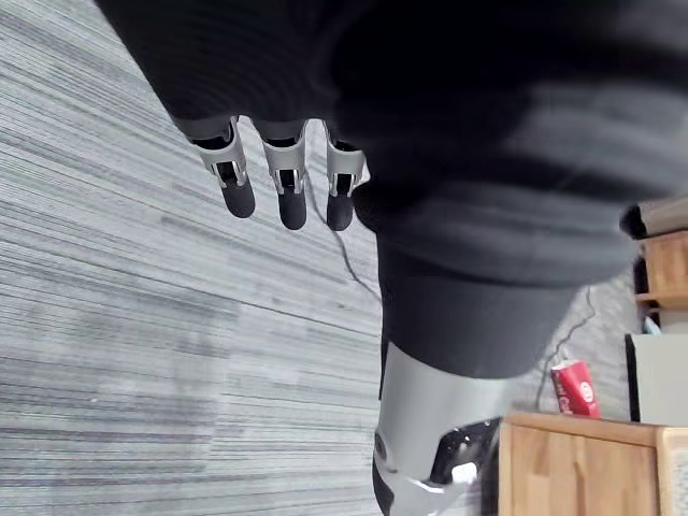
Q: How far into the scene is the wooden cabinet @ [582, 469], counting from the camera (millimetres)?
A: About 820 mm.
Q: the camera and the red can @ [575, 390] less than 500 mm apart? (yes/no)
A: No.
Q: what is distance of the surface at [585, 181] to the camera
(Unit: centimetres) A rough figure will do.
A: About 5 cm.
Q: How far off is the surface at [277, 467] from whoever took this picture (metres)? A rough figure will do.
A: About 0.63 m.
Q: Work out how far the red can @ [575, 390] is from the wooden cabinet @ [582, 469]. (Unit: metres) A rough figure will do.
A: About 0.62 m.
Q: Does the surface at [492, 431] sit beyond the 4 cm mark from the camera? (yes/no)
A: Yes.
